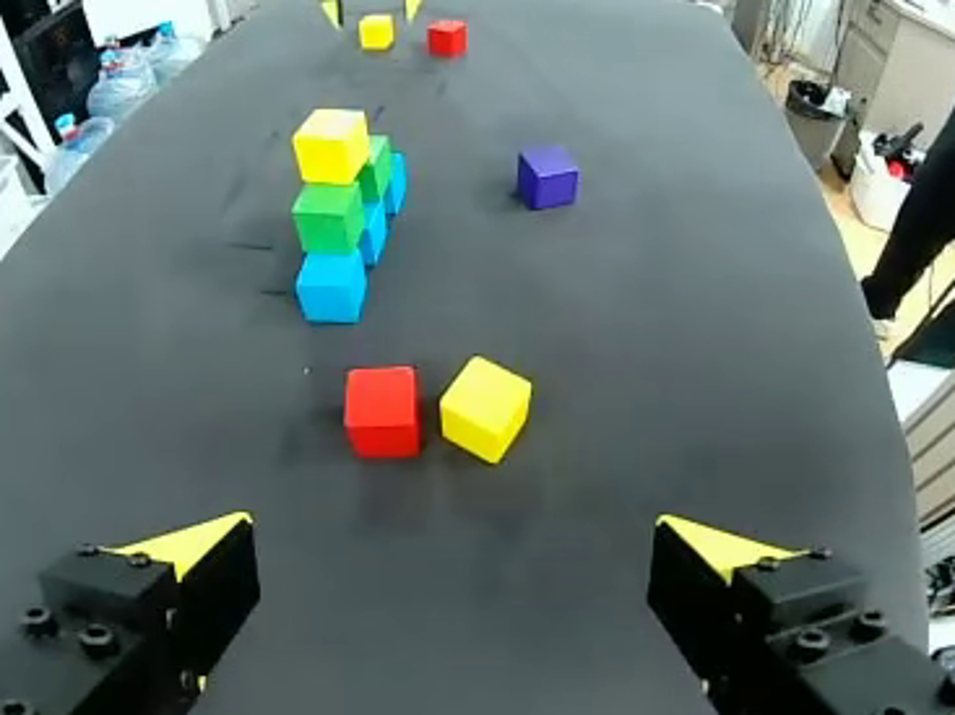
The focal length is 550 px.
1. A person stands opposite the camera, facing it. Is 'reach left from the purple cube at pixel 545,167' the right advice for getting the green cube at pixel 326,209?
no
2. If two balls were rolled at equal speed straight from the camera, one to the yellow cube at pixel 482,409 and one to the purple cube at pixel 545,167, which object would be hit first, the yellow cube at pixel 482,409 or the purple cube at pixel 545,167?
the yellow cube
3. Assuming they are the same real size, which would fill less of this camera's frame, the purple cube at pixel 545,167 or the yellow cube at pixel 482,409?
the purple cube
4. If I tell a helper to swap the purple cube at pixel 545,167 with the green cube at pixel 326,209, in which direction would they carry the green cube at pixel 326,209 across the image, right or left?
right
5. Zoomed in at the bottom of this image and scrolling up, which of the purple cube at pixel 545,167 or the yellow cube at pixel 482,409 comes into view first?
the yellow cube
6. Treating the image as a 2D array with row 0 at the bottom, is the yellow cube at pixel 482,409 in a lower-numbered row than the green cube at pixel 326,209?
yes
